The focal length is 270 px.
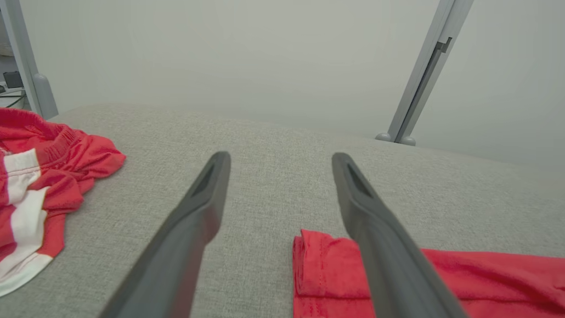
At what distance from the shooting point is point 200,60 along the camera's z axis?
2.184ft

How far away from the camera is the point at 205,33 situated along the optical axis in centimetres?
62.7

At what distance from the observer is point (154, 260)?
0.064 meters

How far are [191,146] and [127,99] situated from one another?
548 millimetres

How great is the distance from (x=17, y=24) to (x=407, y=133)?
3.516 ft

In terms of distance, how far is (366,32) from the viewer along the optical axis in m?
0.588

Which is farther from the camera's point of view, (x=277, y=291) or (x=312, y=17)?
(x=312, y=17)

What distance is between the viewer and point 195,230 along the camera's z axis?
0.238ft

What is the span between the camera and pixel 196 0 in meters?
0.587

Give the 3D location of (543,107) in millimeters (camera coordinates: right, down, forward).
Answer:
(661, -129, 637)

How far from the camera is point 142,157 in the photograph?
303mm

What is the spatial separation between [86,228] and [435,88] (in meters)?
0.723

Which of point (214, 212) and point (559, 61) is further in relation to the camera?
point (559, 61)

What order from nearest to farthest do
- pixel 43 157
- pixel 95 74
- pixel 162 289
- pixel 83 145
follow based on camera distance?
pixel 162 289, pixel 43 157, pixel 83 145, pixel 95 74

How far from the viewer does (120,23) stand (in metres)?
0.633

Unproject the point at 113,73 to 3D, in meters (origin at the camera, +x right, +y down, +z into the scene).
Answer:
(-0.454, -0.230, 0.710)

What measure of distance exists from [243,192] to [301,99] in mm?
470

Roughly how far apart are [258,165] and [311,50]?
0.419 m

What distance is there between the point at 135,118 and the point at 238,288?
30.3 cm

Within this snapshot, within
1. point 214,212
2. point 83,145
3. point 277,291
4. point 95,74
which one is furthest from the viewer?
point 95,74

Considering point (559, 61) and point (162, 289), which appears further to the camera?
point (559, 61)

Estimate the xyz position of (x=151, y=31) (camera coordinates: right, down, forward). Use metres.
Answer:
(-0.319, -0.310, 0.637)

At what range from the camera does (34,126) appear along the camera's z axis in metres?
0.302
